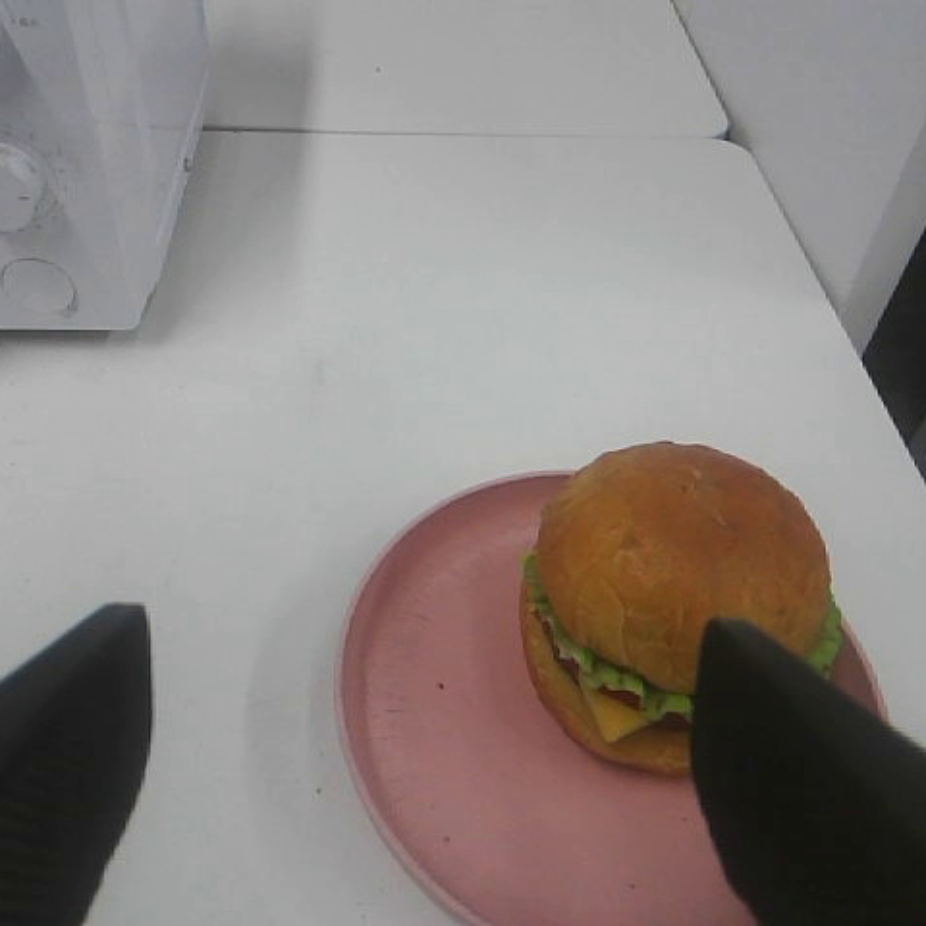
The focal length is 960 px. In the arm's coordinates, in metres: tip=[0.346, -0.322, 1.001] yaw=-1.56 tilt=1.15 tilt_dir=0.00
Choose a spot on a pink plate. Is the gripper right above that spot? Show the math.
Pink plate: pixel (435, 714)
Spot straight below the gripper: below the picture
Offset right in the picture ≈ 0.013 m
Offset up in the picture ≈ 0.123 m
Picture right, in the arm's axes = (cos(yaw), sin(yaw)) = (cos(-1.56), sin(-1.56)) = (0.011, -1.000)
Picture up, in the arm's axes = (-sin(yaw), cos(yaw)) = (1.000, 0.011)
Move = offset right · picture right + offset up · picture up = 0.013 · (0.011, -1.000) + 0.123 · (1.000, 0.011) = (0.123, -0.012) m
New position = tip + move = (0.346, -0.322) + (0.123, -0.012) = (0.469, -0.334) m
Distance to move = √(0.123² + (-0.012)²) = 0.124 m
Lined up (within 0.02 m)? 0.124 ≥ 0.02, so no
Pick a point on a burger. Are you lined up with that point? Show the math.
Burger: pixel (680, 577)
Spot straight below the gripper: below the picture
Offset right in the picture ≈ 0.089 m
Offset up in the picture ≈ 0.124 m
Picture right, in the arm's axes = (cos(yaw), sin(yaw)) = (cos(-1.56), sin(-1.56)) = (0.011, -1.000)
Picture up, in the arm's axes = (-sin(yaw), cos(yaw)) = (1.000, 0.011)
Move = offset right · picture right + offset up · picture up = 0.089 · (0.011, -1.000) + 0.124 · (1.000, 0.011) = (0.125, -0.088) m
New position = tip + move = (0.346, -0.322) + (0.125, -0.088) = (0.471, -0.410) m
Distance to move = √(0.125² + (-0.088)²) = 0.153 m
Lined up (within 0.02 m)? 0.153 ≥ 0.02, so no
